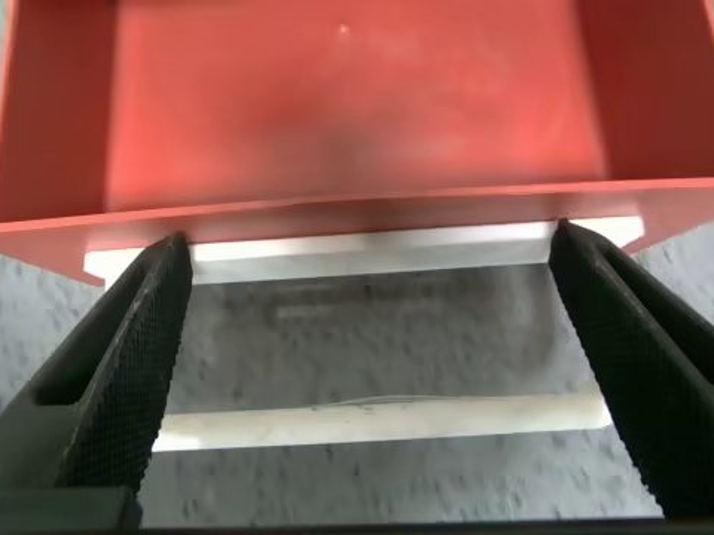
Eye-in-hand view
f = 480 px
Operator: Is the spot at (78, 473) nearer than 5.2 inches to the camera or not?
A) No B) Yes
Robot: B) Yes
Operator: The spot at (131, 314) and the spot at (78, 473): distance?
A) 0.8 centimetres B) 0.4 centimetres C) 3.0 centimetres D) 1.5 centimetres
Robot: C) 3.0 centimetres
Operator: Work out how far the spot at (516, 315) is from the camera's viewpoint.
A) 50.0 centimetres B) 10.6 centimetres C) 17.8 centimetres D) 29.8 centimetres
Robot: C) 17.8 centimetres
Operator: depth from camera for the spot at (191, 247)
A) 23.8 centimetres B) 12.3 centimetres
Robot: B) 12.3 centimetres
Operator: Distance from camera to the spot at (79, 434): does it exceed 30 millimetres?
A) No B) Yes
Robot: B) Yes
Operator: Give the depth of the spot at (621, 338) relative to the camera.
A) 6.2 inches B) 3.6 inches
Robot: B) 3.6 inches
